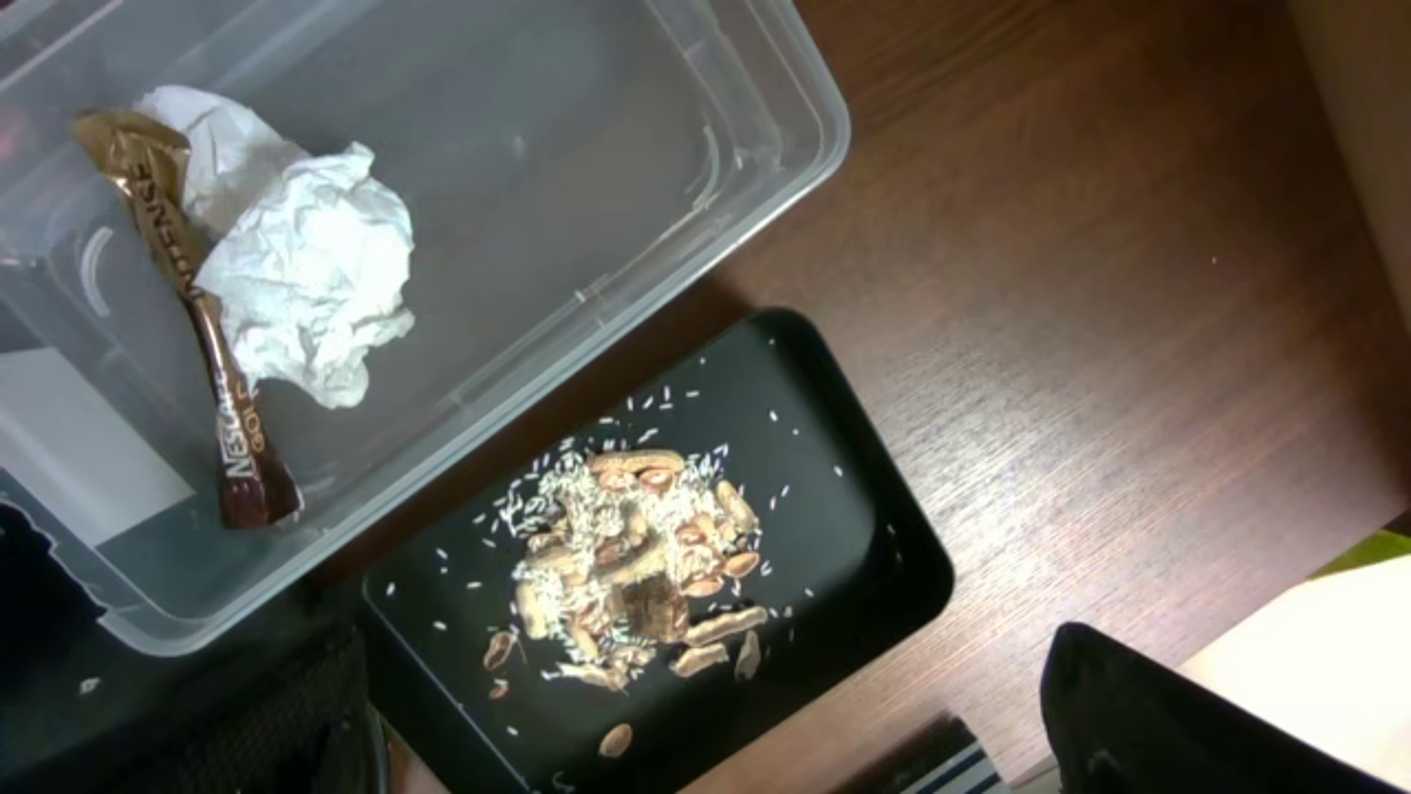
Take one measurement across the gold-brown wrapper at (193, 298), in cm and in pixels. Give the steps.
Real span ~ 17.1 cm
Opposite edges: (121, 111), (278, 519)
Apparent span = sqrt((278 - 121)**2 + (519 - 111)**2) = 437 px
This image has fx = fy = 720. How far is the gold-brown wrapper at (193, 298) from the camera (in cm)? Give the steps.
Distance = focal length * real span / apparent span = 720 * 17.1 / 437 = 28.2 cm
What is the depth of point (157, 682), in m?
0.348
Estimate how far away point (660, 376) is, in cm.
35.9
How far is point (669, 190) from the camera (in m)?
0.350
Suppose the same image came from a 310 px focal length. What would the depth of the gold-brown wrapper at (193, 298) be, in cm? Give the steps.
Distance = focal length * real span / apparent span = 310 * 17.1 / 437 = 12.1 cm
